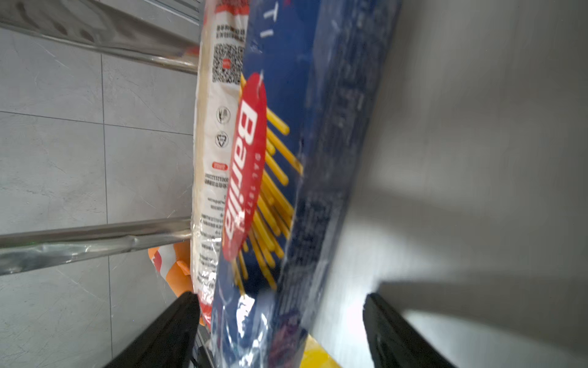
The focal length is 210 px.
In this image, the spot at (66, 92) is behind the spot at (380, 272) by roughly 32.8 cm.
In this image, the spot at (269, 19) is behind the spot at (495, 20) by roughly 2.1 cm.
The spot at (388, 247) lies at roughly 8.9 cm from the camera.
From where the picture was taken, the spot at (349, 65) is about 7.2 cm away.
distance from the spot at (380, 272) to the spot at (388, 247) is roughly 1.2 cm
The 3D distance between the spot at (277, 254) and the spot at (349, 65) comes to 7.5 cm.
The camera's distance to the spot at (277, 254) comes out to 9.1 cm.
